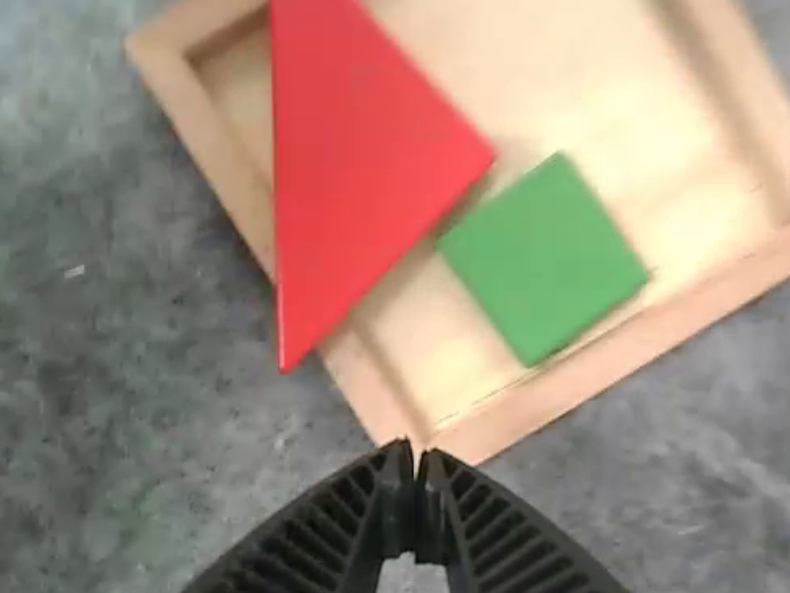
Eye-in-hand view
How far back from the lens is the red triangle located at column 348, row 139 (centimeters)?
16.0 cm.
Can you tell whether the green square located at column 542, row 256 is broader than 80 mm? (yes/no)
No.
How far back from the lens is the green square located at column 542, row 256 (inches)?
6.3 in.
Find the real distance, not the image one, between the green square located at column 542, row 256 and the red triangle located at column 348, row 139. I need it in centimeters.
4.9 cm.
